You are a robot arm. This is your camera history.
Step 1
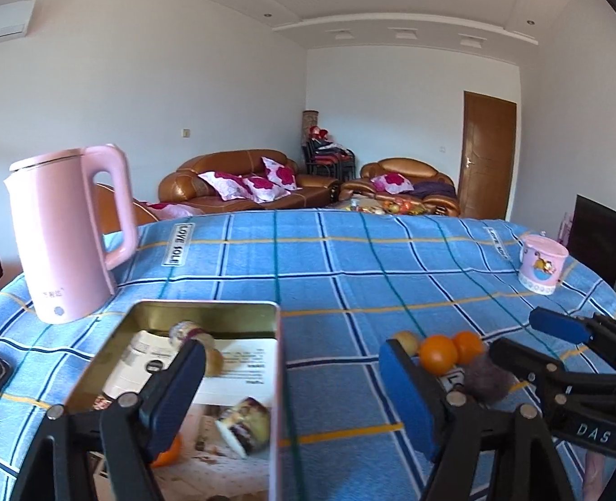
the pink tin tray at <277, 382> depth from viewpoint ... 161 mm
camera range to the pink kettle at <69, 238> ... 243 mm
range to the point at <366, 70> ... 3726 mm
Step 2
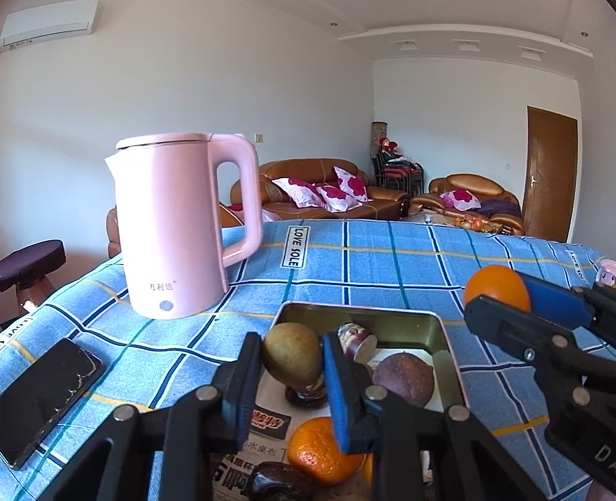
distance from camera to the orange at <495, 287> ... 104 mm
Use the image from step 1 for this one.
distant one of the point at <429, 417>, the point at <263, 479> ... The point at <263, 479>
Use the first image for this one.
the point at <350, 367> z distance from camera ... 234 mm
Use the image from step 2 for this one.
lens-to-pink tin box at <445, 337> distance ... 203 mm
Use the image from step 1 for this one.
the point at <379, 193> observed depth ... 3231 mm
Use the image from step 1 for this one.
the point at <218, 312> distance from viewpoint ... 248 mm
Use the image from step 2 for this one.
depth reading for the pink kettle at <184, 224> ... 287 mm
